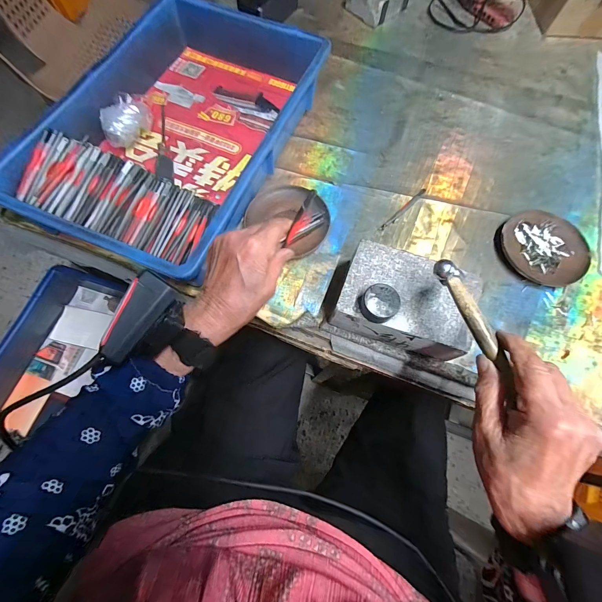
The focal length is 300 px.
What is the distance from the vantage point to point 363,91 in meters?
0.515

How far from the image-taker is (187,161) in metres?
0.448

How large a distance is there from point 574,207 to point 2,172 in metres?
0.771

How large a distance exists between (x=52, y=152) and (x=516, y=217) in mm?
630

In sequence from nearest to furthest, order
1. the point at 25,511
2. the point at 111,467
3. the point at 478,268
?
1. the point at 25,511
2. the point at 111,467
3. the point at 478,268

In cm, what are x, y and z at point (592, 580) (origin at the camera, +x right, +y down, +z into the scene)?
(15.6, 15.0, 16.0)

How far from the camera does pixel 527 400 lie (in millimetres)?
200

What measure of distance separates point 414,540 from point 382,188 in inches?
18.43

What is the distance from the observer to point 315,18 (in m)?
0.592

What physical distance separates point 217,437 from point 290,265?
0.240 metres

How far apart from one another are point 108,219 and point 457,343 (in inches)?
16.81

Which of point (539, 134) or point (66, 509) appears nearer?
point (66, 509)

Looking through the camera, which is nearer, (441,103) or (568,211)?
(568,211)

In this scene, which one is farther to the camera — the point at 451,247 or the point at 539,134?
the point at 539,134

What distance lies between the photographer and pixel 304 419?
2.770 feet

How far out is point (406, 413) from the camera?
463 mm

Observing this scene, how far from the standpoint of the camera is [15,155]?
355 millimetres

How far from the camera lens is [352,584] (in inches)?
9.50

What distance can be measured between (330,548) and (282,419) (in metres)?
0.162

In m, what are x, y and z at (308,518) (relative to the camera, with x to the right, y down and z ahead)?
(0.008, 0.224, 0.307)

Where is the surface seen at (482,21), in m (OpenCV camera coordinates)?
(0.353, -0.543, 0.579)

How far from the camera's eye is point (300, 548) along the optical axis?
261 mm

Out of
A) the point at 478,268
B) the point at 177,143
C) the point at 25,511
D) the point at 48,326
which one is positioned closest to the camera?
the point at 25,511
